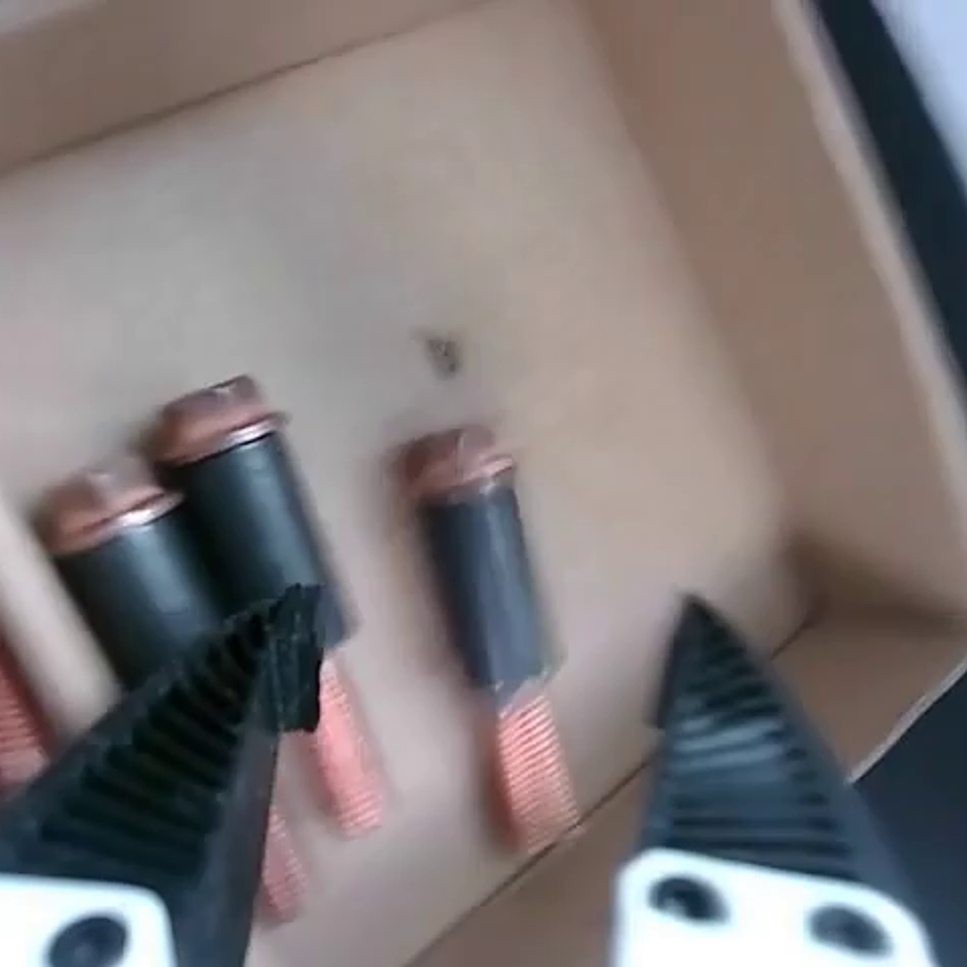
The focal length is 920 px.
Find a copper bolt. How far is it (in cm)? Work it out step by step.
Location: (537, 794)
Endpoints: (515, 703), (549, 844)
Span in the image = sqrt((549 - 515)^2 + (844 - 703)^2) = 145 px
Real span: about 2.9 cm
Distance from the camera = focal length * real span / span in the image = 920 * 2.9 / 145 = 18.4 cm
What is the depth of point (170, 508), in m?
0.149
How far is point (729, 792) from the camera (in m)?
0.085
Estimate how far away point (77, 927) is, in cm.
7.4
